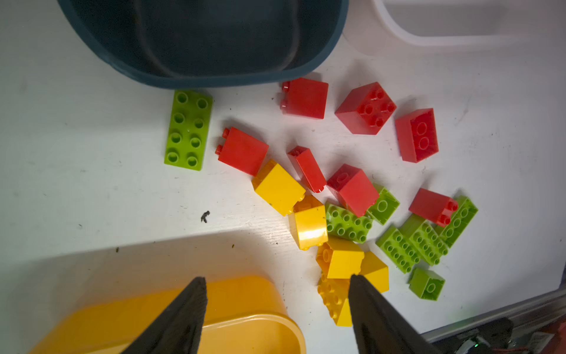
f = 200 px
The correct sideways move for the gripper to avoid the lime green brick at pixel 189,123 is to the right.
Shifting the long green brick at pixel 449,232 onto where the small yellow lego at pixel 276,186 is means going, along the camera's axes, 24 cm to the left, 7 cm up and 9 cm back.
Direction to move the gripper sideways, toward the yellow brick at pixel 374,270: right.
In image terms, the vertical direction the lime green brick at pixel 189,123 must move to reach the yellow brick at pixel 374,270 is down.
depth from camera, the long green brick at pixel 449,232 vs the lime green brick at pixel 189,123: farther
